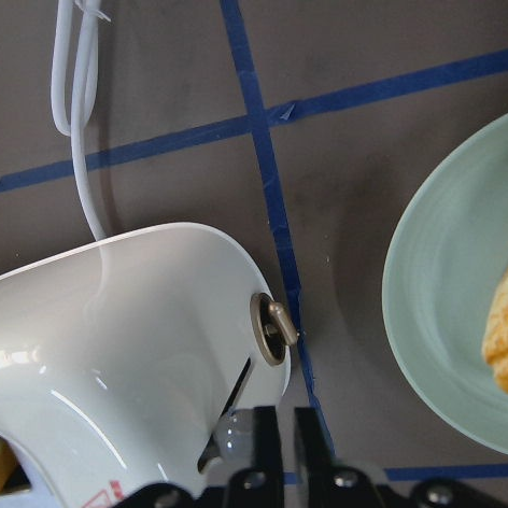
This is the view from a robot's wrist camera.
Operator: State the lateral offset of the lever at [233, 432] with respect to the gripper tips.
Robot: Left by 1.7 centimeters
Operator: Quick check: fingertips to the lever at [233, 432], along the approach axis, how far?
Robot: 1.3 centimeters
